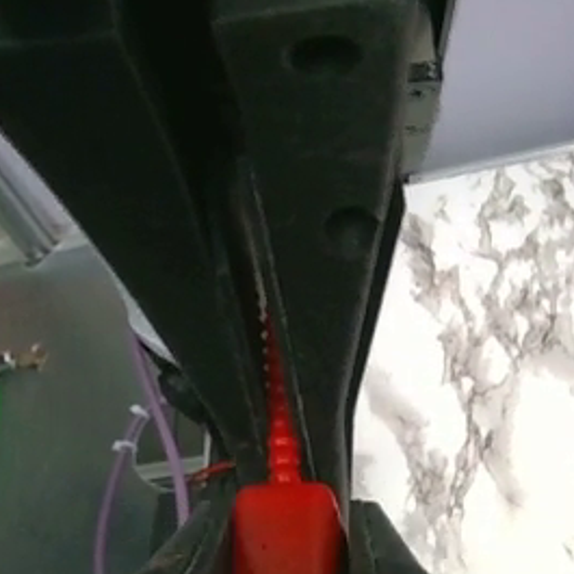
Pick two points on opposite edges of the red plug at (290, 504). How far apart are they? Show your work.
Physical size ≈ 1.6 cm
Edge pixels: (237, 501), (336, 508)
Apparent size = √((336 − 237)² + (508 − 501)²) = 99 px
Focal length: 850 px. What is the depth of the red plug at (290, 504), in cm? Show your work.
Depth = focal length × physical size ÷ apparent size = 850 × 1.6 ÷ 99 = 13.7 cm
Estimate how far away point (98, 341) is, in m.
0.773
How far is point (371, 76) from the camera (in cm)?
9.7
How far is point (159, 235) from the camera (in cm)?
12.1
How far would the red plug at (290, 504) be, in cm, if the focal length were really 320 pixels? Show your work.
Depth = focal length × physical size ÷ apparent size = 320 × 1.6 ÷ 99 = 5.2 cm
